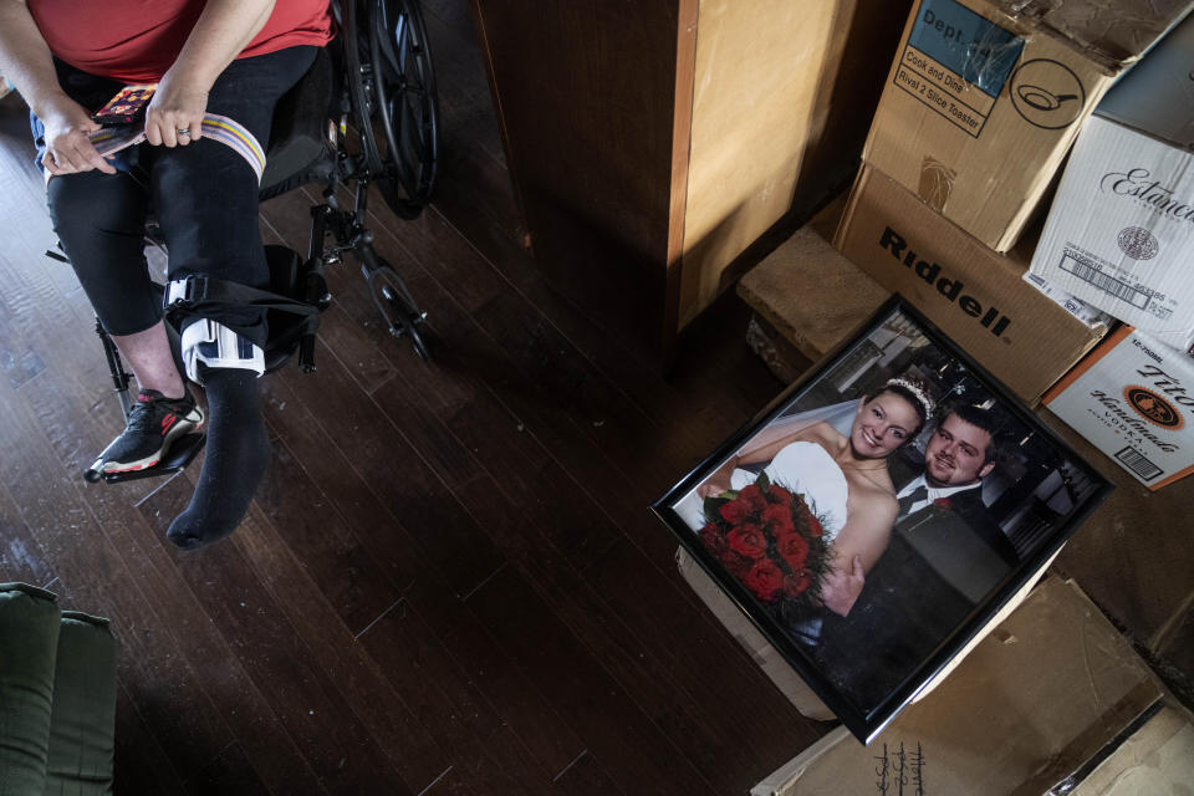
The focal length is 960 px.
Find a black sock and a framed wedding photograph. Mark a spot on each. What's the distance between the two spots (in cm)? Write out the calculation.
Black sock: pixel (225, 460), depth: about 165.5 cm
Framed wedding photograph: pixel (883, 513), depth: about 147.3 cm
Difference across the image: about 107.9 cm
Depth difference = 165.5 - 147.3 = 18.2 cm
Total distance = sqrt(difference across the image^2 + depth difference^2) = sqrt(107.9^2 + 18.2^2) = 109.4 cm
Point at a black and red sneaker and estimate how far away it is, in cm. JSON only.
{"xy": [151, 432], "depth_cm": 181.8}
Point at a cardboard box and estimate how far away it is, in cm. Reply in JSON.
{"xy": [962, 285], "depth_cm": 177.5}
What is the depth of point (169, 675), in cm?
204.3
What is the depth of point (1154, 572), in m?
1.786
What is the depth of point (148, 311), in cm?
173.5
